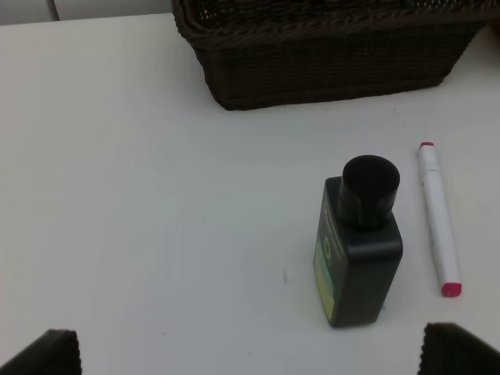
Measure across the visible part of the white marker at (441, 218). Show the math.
Real size: about 1.7 cm
Endpoints: (428, 221), (449, 217)
Size in pixels = sqrt((449 - 428)^2 + (221 - 217)^2) = 21 px
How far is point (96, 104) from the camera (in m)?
0.571
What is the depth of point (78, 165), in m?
0.521
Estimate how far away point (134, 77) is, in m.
0.593
